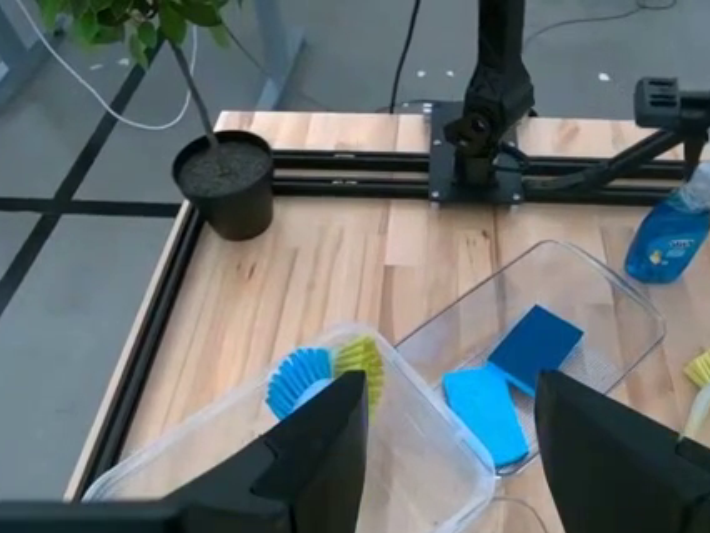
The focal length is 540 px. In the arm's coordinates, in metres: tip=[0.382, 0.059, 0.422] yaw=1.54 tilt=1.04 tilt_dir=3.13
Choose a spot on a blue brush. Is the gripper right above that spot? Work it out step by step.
Blue brush: at (304, 373)
Going straight down, the gripper lands: below the picture
Error right in the picture ≈ -0.096 m
Error up in the picture ≈ 0.165 m
Picture right, in the arm's axes = (cos(yaw), sin(yaw)) = (cos(1.54), sin(1.54)) = (0.031, 1.000)
Picture up, in the arm's axes = (-sin(yaw), cos(yaw)) = (-1.000, 0.031)
Move = error right * picture right + error up * picture up = -0.096 * (0.031, 1.000) + 0.165 * (-1.000, 0.031) = (-0.168, -0.091) m
New position = tip + move = (0.382, 0.059) + (-0.168, -0.091) = (0.214, -0.032) m
Length of the move = sqrt((-0.168)^2 + (-0.091)^2) = 0.191 m
Lined up (within 0.02 m)? 0.191 >= 0.02, so no
